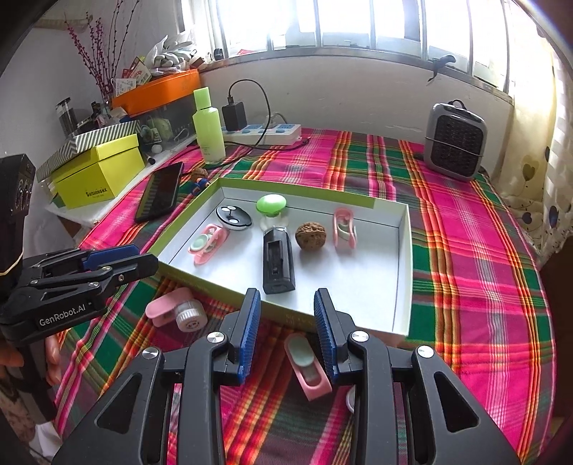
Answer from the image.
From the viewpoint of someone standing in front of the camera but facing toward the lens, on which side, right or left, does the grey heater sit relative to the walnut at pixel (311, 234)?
left

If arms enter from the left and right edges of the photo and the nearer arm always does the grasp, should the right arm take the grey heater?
yes

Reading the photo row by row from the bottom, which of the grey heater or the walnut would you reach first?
the walnut

